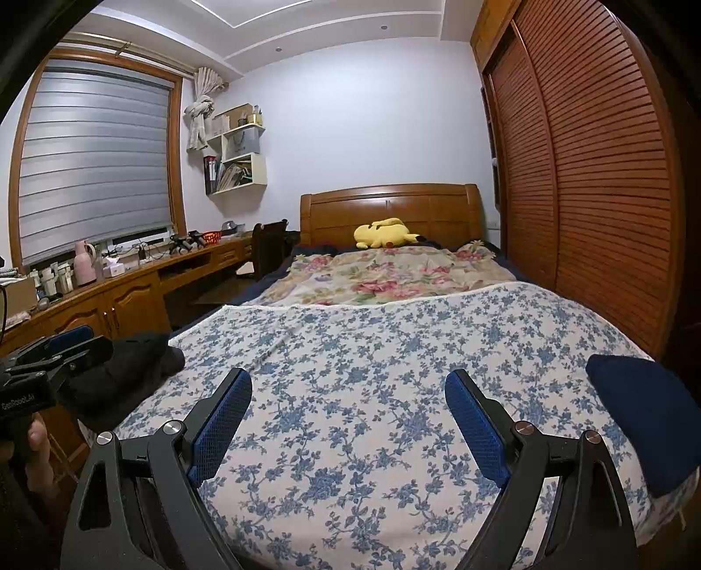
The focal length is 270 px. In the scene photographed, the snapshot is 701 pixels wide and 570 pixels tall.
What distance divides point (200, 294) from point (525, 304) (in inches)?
74.48

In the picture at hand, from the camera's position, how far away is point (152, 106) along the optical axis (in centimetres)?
131.8

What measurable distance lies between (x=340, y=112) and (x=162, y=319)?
6.830 ft

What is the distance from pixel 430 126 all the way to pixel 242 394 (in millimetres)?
2375

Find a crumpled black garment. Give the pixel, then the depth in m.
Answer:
[132,364], 0.447 m

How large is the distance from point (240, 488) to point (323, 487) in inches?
4.96

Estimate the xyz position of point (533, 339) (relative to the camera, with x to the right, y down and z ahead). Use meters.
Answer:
(0.490, 0.106, 0.593)

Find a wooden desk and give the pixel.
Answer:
(110,298)

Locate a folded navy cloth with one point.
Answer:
[649, 417]

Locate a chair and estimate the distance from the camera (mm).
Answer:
[267, 246], 1673 mm

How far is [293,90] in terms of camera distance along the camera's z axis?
1916mm

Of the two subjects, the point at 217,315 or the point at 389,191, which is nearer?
the point at 217,315

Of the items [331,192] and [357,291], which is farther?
[331,192]

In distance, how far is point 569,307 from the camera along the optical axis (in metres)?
0.65

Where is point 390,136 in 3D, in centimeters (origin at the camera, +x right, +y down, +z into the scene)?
(35.2, -133.9, 193.4)

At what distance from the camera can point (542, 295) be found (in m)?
0.77

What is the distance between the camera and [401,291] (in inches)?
46.87

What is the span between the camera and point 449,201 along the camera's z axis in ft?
6.35

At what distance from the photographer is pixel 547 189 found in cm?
94.0

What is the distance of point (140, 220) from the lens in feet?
4.99

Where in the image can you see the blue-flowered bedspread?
[351, 351]

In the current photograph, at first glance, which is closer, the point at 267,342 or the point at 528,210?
the point at 267,342
